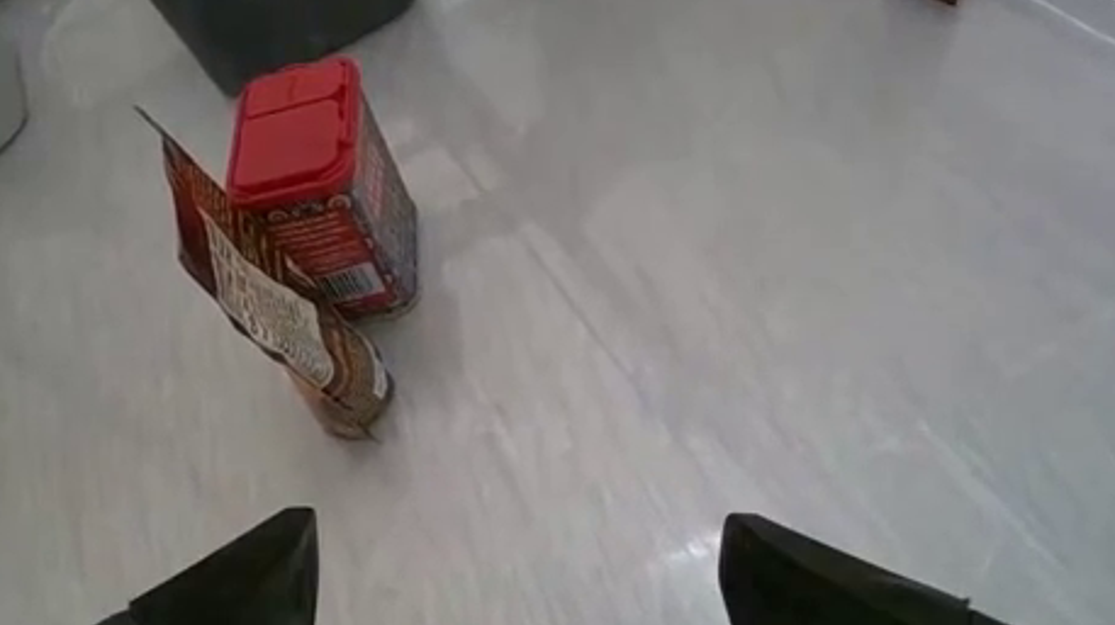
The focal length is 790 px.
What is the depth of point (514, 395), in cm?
29.8
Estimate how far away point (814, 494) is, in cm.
25.2
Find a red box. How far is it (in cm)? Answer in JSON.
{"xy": [312, 171], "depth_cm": 26.4}
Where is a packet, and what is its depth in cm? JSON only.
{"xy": [271, 297], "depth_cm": 25.8}
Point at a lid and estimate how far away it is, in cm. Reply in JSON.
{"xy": [298, 115], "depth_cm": 27.9}
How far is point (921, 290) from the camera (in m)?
0.276
